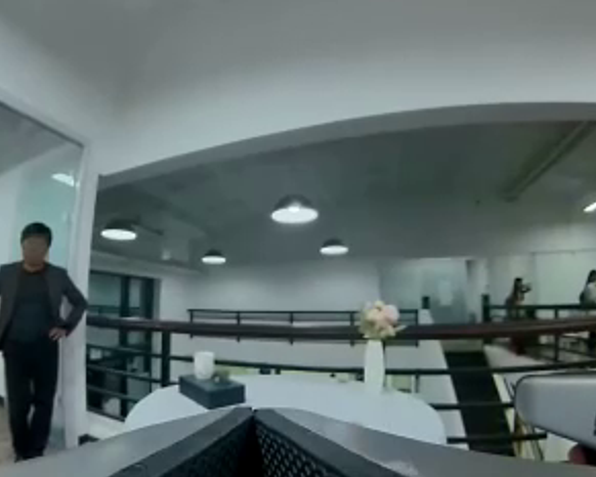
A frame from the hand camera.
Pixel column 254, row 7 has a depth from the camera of 7.0 ft.
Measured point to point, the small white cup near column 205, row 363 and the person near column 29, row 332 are 4.0 ft apart.
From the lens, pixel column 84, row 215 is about 6.5 ft away.
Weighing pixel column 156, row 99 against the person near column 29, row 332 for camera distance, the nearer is the person near column 29, row 332.
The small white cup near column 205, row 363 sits 3.4 ft from the camera.
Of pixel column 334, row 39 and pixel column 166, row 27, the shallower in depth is pixel column 334, row 39.
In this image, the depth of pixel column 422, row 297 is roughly 22.7 ft.
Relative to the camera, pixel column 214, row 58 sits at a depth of 7.1 ft.
